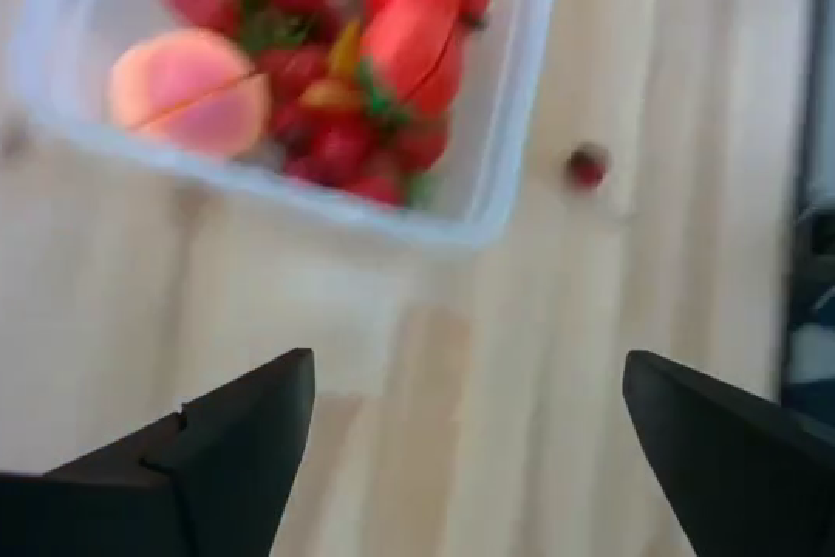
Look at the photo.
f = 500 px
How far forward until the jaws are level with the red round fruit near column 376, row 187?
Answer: 5 inches.
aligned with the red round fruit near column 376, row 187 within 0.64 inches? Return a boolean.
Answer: False
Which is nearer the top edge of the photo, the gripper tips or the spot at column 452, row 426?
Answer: The gripper tips.
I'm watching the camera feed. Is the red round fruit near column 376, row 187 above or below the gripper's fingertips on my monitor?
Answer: Above.
